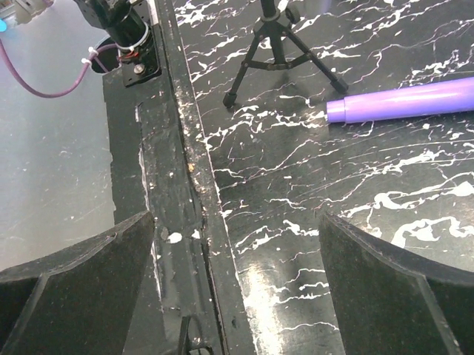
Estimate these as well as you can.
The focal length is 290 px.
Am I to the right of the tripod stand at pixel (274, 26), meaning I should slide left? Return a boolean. false
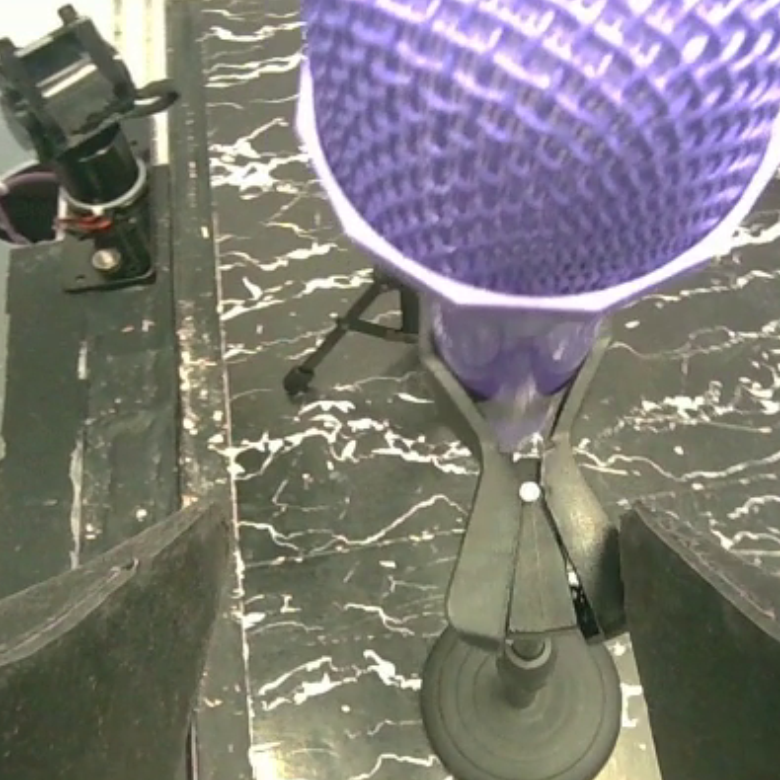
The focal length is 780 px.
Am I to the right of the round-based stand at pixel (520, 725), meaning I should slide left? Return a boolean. false
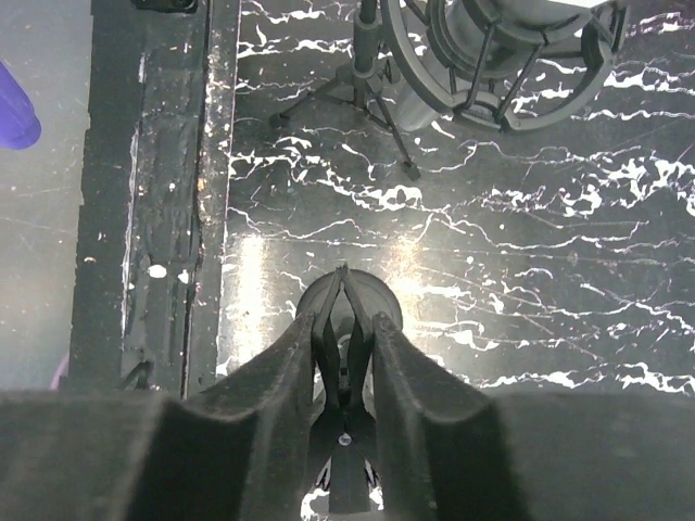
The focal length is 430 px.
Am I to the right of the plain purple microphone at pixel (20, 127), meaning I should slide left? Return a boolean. true
